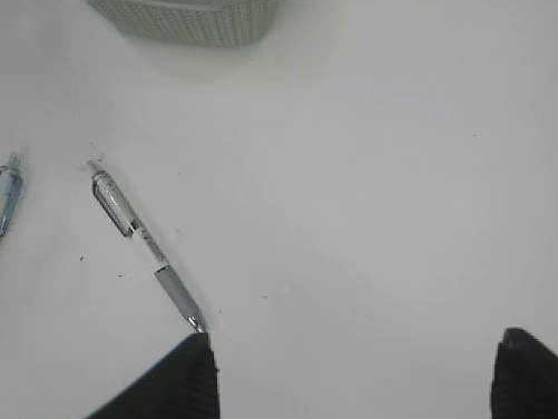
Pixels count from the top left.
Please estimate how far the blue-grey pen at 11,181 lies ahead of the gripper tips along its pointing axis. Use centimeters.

Close to 27.7 cm.

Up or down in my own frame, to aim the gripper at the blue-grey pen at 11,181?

Move down.

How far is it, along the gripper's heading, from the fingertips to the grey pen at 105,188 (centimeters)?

27.4 cm in the pointing direction.

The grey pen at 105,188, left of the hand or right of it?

Left, judging by the image.

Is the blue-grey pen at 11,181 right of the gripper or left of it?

Left, as far as I can tell.

